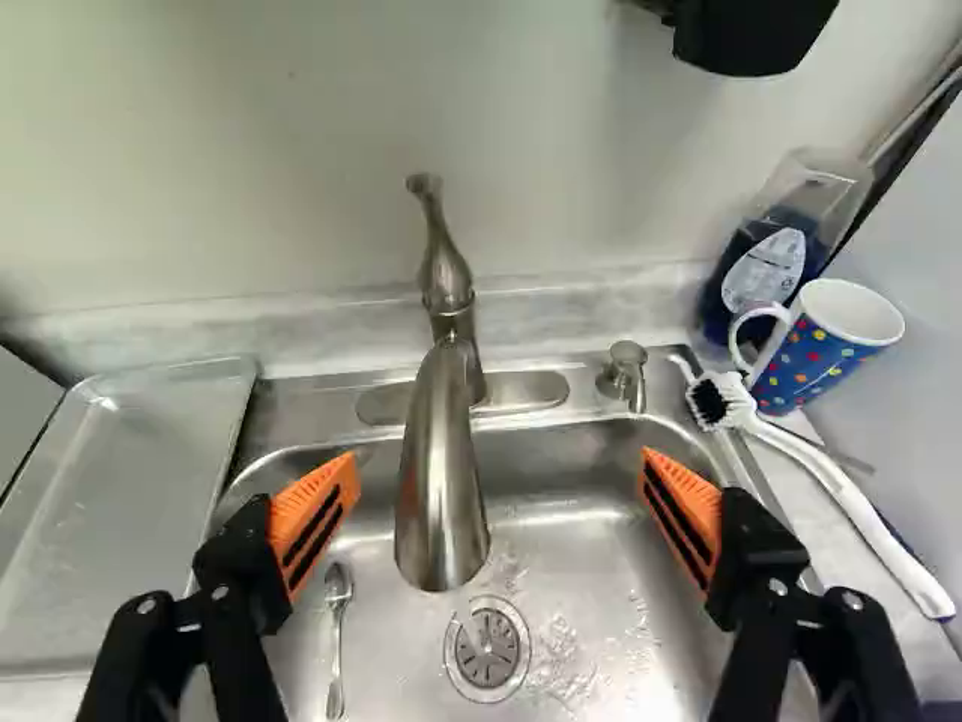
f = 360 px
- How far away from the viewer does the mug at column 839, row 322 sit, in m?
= 0.328
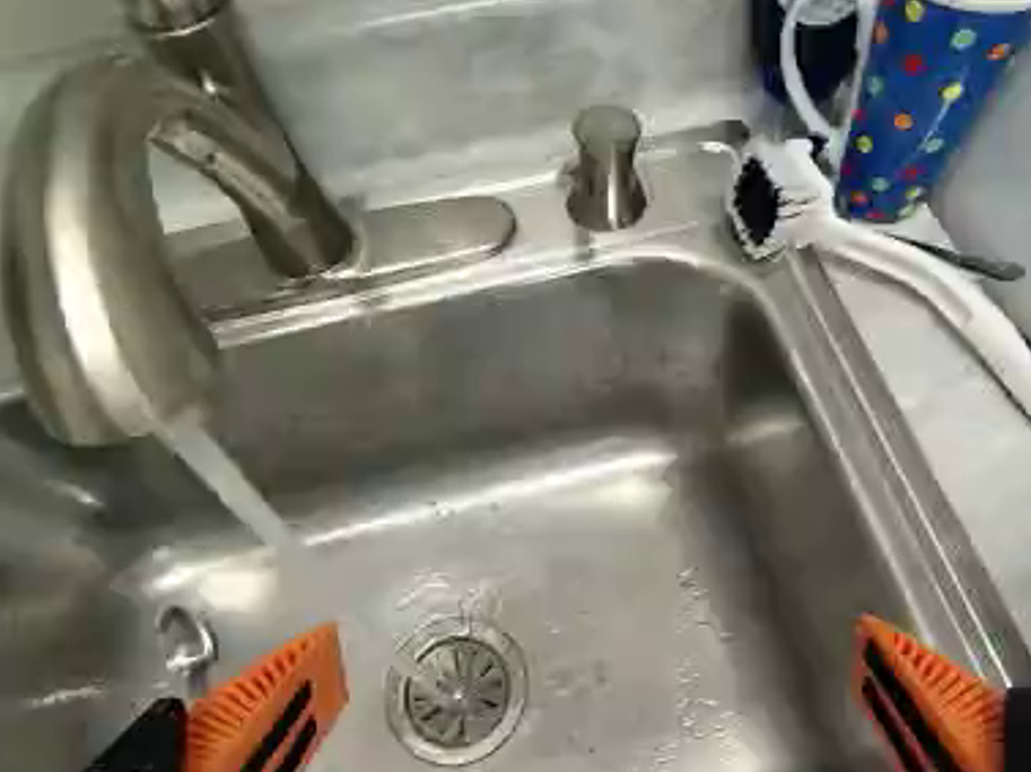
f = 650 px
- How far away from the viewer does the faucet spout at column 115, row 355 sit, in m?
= 0.174
